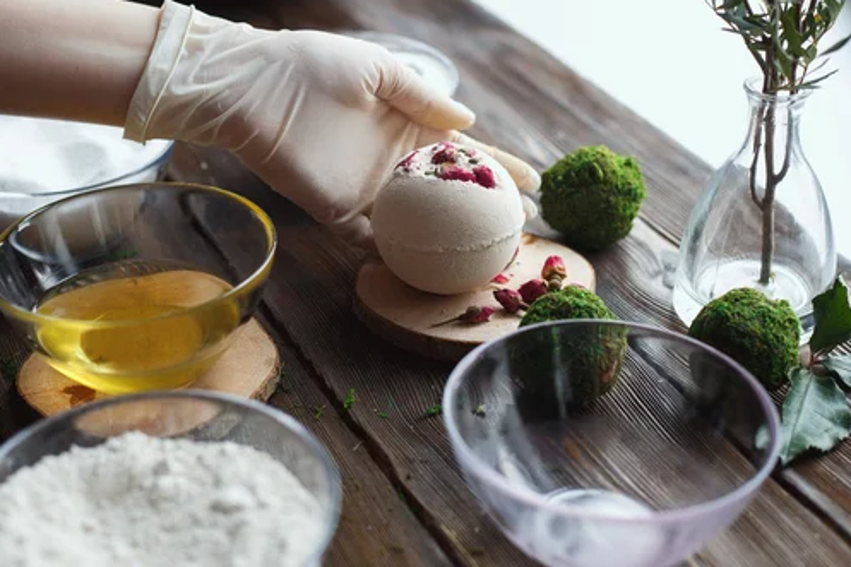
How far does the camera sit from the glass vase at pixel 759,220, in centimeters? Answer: 77.0 cm
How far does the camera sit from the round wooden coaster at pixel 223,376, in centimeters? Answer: 75.2 cm
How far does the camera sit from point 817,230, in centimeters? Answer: 76.3 cm
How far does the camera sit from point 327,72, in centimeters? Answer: 84.2 cm
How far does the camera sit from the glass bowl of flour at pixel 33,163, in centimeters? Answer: 85.4 cm
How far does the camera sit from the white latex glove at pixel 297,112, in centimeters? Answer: 84.0 cm
